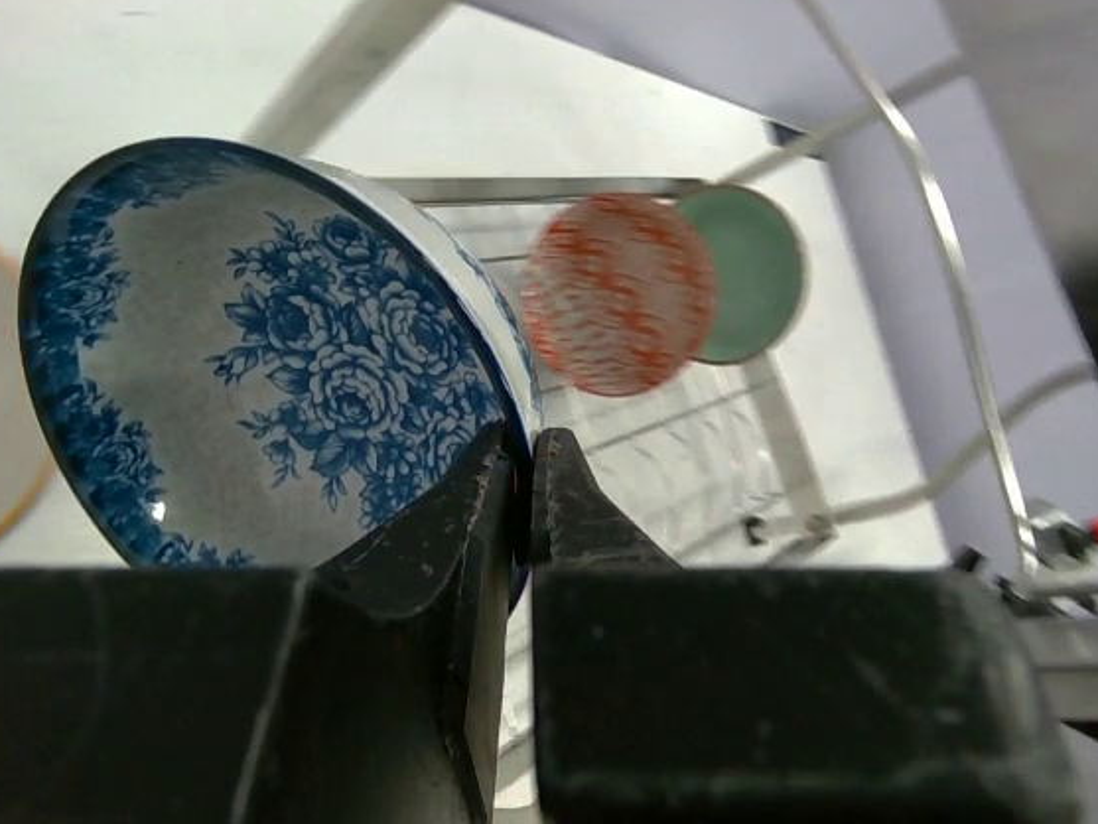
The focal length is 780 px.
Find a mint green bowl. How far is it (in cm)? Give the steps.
Position in the image: (744, 227)
Edges: (735, 186), (756, 354)
Size in pixels = √((756 − 735)² + (354 − 186)²) = 169 px
Real size ≈ 11.2 cm
Distance = focal length × real size ÷ size in pixels = 780 × 11.2 ÷ 169 = 51.7 cm
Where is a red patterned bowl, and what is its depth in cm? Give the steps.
Position in the image: (617, 276)
Edges: (618, 194), (618, 395)
Size in pixels = 395 − 194 = 201 px
Real size ≈ 11.9 cm
Distance = focal length × real size ÷ size in pixels = 780 × 11.9 ÷ 201 = 46.2 cm
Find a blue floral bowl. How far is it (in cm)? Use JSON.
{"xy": [267, 349], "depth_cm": 17.3}
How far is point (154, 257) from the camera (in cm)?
15.9
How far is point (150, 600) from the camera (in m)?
0.03
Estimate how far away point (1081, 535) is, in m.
0.53
